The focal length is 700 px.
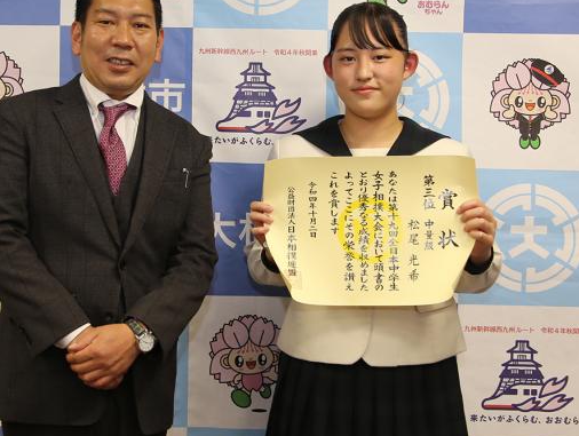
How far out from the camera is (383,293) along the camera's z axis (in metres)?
1.65

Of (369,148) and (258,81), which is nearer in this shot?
(369,148)

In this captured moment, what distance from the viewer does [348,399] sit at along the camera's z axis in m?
1.68

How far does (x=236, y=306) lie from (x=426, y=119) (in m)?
0.82

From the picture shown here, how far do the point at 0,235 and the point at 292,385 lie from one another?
2.52 feet

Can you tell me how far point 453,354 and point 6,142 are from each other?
115 cm

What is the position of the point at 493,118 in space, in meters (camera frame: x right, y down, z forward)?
(0.62, -0.30, 2.16)

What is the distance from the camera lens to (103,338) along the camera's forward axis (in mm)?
1508

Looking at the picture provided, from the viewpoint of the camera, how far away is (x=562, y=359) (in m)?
2.19

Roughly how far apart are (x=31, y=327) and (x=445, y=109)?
1347mm

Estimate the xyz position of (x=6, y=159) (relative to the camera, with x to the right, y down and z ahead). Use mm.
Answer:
(-630, -130, 1548)

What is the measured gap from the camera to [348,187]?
1683 millimetres

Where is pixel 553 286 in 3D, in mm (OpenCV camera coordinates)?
(802, 208, 2176)

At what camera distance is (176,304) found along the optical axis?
160cm

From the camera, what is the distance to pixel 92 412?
157cm

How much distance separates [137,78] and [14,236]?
1.58 ft

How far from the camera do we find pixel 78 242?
1579 mm

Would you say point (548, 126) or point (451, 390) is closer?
point (451, 390)

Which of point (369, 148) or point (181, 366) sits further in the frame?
point (181, 366)

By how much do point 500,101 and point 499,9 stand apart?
0.28 meters

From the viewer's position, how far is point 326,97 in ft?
7.08
